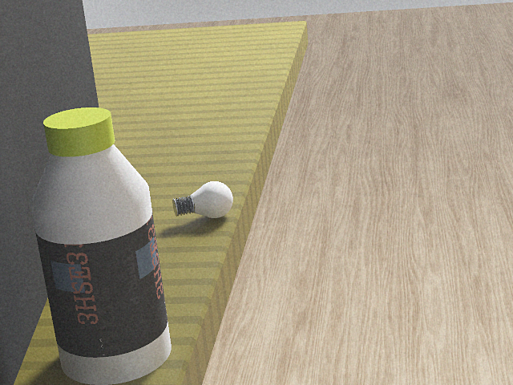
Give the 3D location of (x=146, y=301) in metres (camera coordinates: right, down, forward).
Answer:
(-0.051, 0.050, 0.452)

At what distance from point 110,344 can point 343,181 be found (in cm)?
233.3

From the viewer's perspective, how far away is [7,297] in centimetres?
46.6

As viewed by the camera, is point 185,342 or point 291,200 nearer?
point 185,342

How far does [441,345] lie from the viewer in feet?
6.280

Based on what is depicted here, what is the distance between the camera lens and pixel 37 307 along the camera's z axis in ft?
1.705

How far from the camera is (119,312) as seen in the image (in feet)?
1.458

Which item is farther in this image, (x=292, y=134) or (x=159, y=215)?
(x=292, y=134)

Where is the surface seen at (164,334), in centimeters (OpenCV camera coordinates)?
(-4.4, 6.8, 47.0)

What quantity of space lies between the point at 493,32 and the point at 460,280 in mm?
2294

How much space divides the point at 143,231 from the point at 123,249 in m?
0.013

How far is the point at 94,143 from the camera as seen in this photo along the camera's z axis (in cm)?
42.8

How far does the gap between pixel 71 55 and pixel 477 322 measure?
147.5cm

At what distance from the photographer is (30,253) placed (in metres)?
0.516

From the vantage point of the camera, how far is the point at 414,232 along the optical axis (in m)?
2.406

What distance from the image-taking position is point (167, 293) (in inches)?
21.14

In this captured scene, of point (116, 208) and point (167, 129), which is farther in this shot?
point (167, 129)
